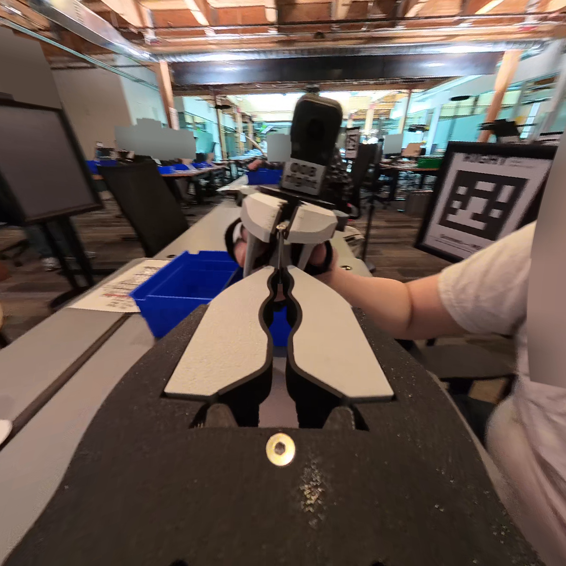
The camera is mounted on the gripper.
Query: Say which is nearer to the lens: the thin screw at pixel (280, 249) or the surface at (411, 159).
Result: thin screw at pixel (280, 249)
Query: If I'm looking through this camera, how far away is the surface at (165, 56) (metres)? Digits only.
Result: 4.597
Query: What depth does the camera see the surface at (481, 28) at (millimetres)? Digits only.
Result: 4158
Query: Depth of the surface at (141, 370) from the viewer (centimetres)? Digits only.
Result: 6.9
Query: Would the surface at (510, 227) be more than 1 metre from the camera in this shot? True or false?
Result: false
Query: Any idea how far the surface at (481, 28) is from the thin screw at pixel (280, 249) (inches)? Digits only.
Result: 272.9
